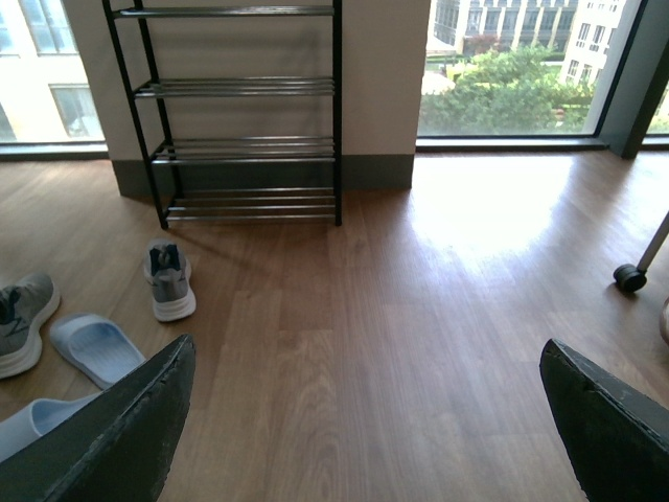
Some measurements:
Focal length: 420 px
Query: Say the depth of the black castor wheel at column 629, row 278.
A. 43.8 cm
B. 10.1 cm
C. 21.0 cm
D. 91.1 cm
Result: D.
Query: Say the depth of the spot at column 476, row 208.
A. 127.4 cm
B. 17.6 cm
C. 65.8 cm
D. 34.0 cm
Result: A.
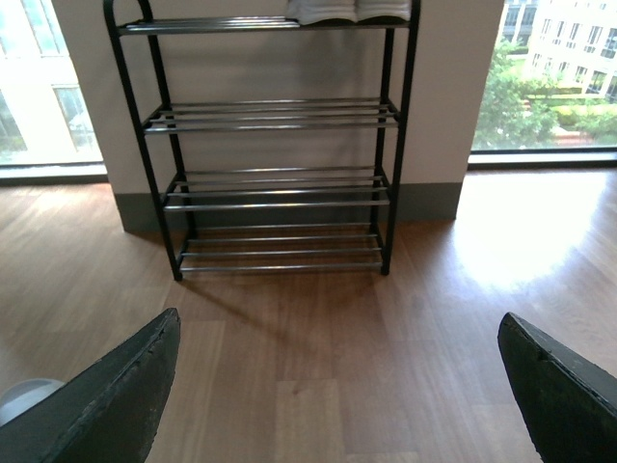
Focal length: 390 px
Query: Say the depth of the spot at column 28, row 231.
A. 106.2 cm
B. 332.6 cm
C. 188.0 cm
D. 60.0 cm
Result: A.
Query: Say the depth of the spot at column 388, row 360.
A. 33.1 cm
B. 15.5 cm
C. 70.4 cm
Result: C.
